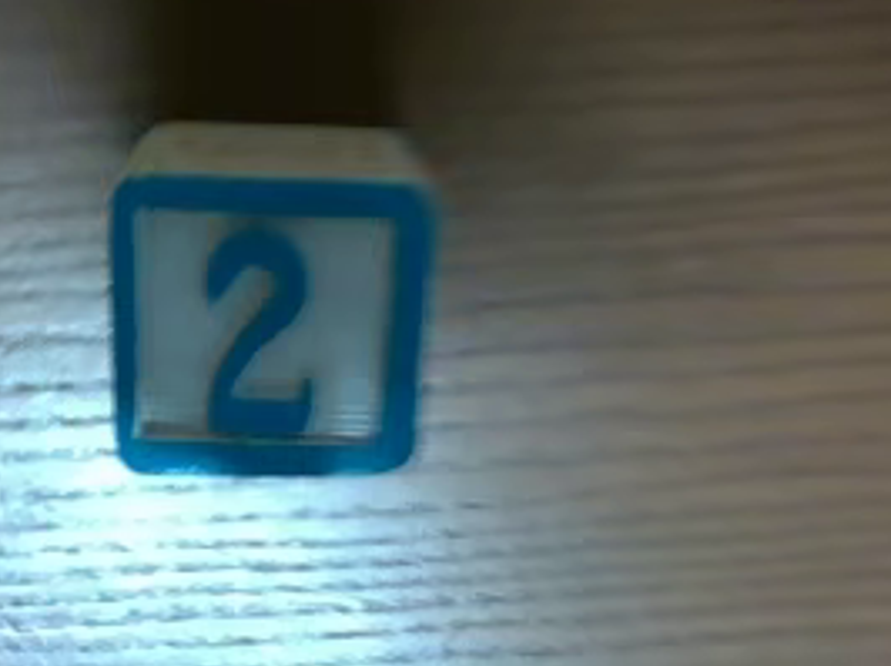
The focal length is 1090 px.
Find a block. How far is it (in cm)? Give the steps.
Position in the image: (269, 219)
Edges: (115, 299), (427, 299)
Apparent size = 427 - 115 = 312 px
Physical size ~ 2.9 cm
Depth = focal length * physical size / apparent size = 1090 * 2.9 / 312 = 10.1 cm
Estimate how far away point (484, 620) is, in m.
0.15
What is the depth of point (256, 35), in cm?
12.2
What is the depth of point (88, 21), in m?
0.12
